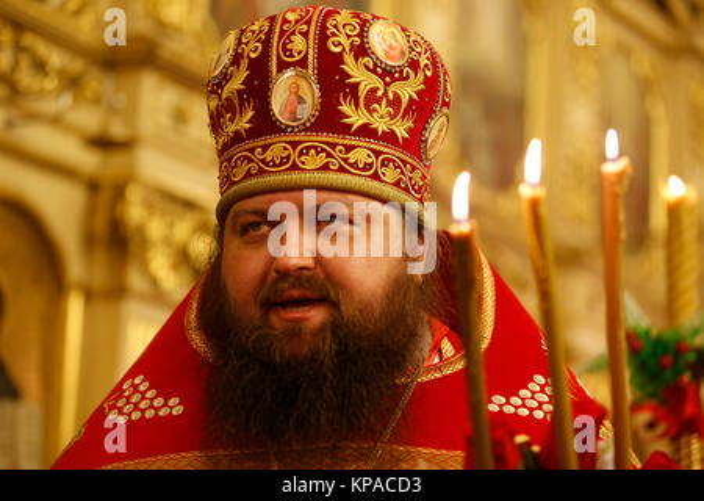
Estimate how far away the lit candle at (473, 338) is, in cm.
220.0
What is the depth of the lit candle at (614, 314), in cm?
222.8
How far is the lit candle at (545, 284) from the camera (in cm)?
221.8
